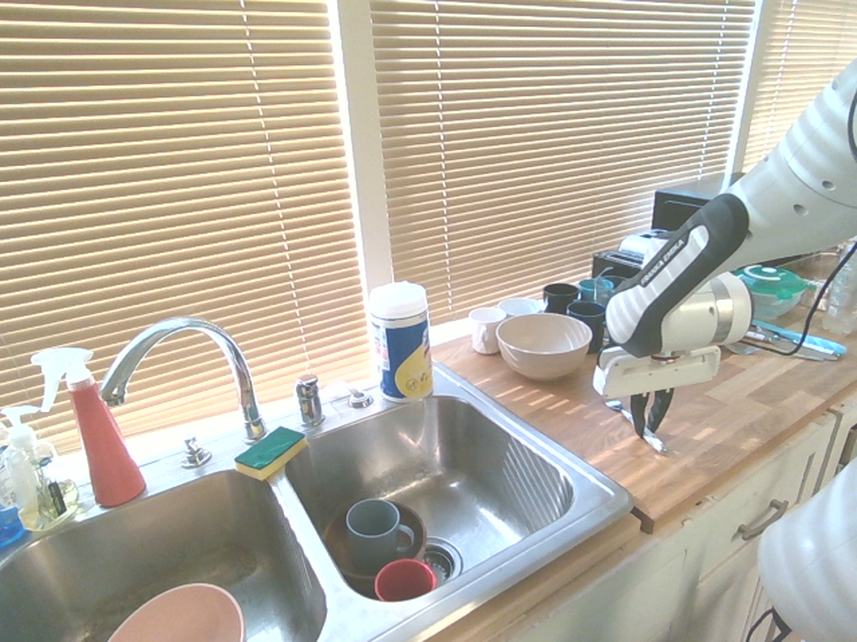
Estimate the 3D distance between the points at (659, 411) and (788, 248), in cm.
42.5
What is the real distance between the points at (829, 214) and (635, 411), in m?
0.469
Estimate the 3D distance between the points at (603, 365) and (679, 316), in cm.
18.4
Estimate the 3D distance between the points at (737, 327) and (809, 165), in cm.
25.6
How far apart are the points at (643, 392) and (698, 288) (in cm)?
31.2
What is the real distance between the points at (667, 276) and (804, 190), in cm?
15.5
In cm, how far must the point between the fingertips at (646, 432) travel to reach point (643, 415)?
5.2
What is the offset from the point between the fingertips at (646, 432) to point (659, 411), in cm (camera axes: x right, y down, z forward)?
0.9, -4.1, -3.0
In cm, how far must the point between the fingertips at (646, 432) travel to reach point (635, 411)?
6.1
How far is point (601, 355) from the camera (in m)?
0.801
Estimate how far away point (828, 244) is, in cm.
49.4
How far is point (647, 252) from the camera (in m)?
0.744
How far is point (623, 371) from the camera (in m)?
0.807
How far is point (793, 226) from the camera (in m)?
0.480
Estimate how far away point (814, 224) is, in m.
0.470
